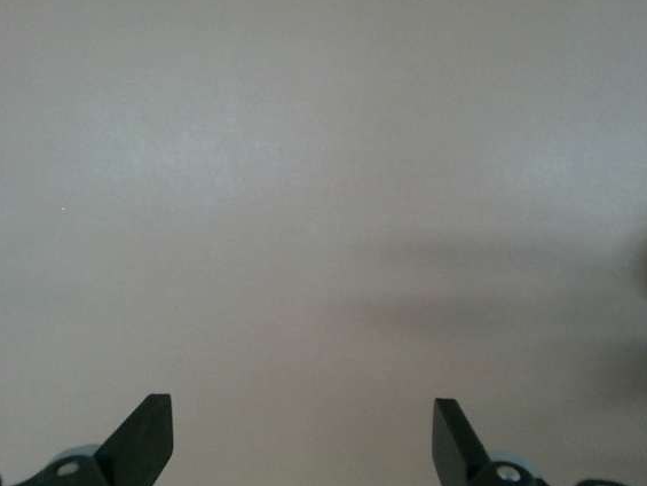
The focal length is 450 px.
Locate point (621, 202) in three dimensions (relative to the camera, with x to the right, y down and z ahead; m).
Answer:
(0.410, -0.056, 0.601)

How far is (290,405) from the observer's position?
0.64 m

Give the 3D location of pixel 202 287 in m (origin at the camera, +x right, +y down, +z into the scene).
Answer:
(-0.170, 0.062, 0.622)

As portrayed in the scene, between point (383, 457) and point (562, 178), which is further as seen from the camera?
point (383, 457)

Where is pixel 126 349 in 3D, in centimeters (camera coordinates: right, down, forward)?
(-28.2, 15.2, 63.3)

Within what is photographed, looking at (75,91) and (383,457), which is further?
(383,457)

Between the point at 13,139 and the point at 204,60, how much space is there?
0.28m

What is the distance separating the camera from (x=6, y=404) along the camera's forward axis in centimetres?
64.4

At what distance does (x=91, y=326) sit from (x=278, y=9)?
0.50 meters

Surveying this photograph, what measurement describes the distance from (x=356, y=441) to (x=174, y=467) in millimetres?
273

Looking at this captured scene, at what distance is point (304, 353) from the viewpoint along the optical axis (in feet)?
2.06

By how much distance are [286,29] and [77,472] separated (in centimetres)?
58.8

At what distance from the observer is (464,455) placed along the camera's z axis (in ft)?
0.37

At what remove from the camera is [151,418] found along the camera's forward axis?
133 millimetres

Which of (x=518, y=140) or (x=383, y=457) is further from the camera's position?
(x=383, y=457)

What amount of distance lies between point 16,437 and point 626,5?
103.9 cm

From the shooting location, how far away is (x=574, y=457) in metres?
0.63

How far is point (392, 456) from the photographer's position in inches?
25.18

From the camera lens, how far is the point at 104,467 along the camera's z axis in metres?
0.11

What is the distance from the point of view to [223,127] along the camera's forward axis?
1.971ft

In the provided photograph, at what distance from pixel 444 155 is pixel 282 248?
25.4 cm
